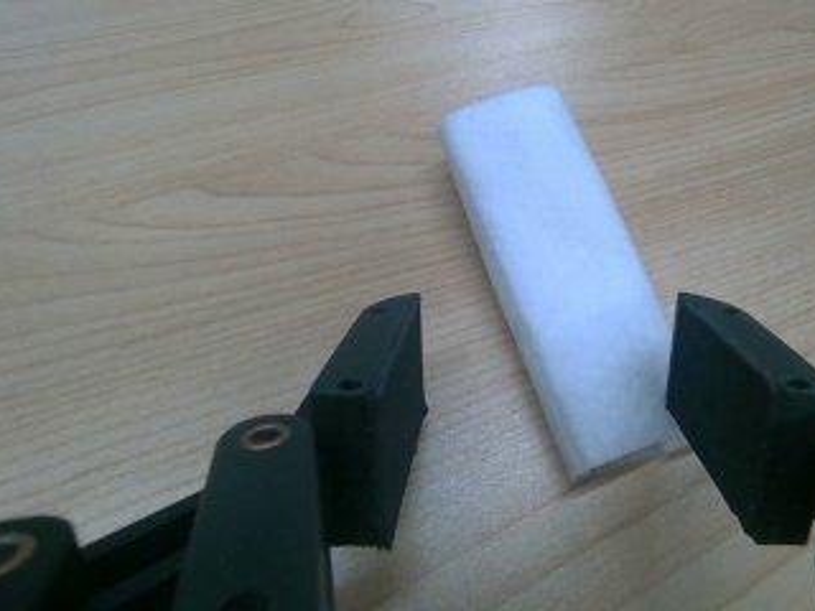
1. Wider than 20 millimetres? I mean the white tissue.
Yes.
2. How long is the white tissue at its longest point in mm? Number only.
88
